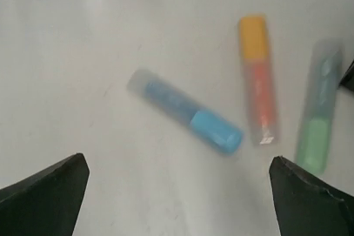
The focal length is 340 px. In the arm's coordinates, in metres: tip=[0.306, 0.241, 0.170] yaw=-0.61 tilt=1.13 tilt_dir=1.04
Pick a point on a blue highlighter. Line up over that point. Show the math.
Blue highlighter: pixel (188, 115)
Where the gripper would land: (216, 185)
Error right in the image ≈ -0.024 m
Error up in the image ≈ 0.062 m
Image right, in the arm's axes = (cos(yaw), sin(yaw)) = (cos(-0.61), sin(-0.61)) = (0.820, -0.573)
Image up, in the arm's axes = (-sin(yaw), cos(yaw)) = (0.573, 0.820)
Move = error right × image right + error up × image up = -0.024 × (0.820, -0.573) + 0.062 × (0.573, 0.820) = (0.016, 0.065) m
Target = tip + move = (0.306, 0.241) + (0.016, 0.065) = (0.322, 0.306) m
Distance to move = √(0.016² + 0.065²) = 0.067 m
Lined up before the move (within 0.02 m)? 0.067 ≥ 0.02, so no
